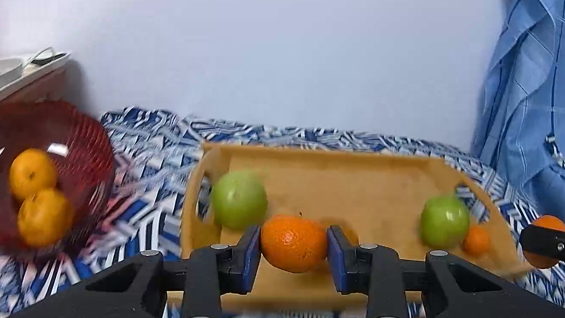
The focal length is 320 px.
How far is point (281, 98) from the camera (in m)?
0.641
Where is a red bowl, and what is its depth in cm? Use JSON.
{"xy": [53, 127], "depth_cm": 32.4}
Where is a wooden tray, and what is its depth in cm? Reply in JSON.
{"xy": [379, 195], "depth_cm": 40.6}
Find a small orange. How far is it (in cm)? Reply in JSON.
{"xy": [294, 243], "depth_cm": 13.3}
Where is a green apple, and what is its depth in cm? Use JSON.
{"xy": [239, 196], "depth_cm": 29.1}
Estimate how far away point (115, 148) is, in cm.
46.8
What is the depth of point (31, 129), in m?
0.304
